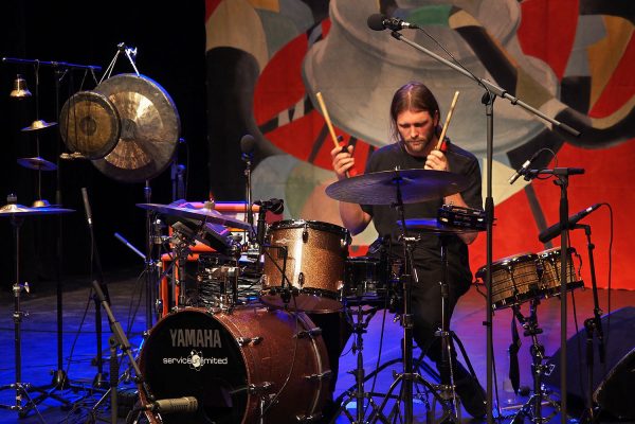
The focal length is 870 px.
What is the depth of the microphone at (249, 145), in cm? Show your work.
Opposite edges: (247, 134), (247, 160)
True span across the line of sight: about 15.2 cm
Span in pixels = 160 - 134 = 26 px
Depth = focal length * true span / span in pixels = 870 * 15.2 / 26 = 508.6 cm
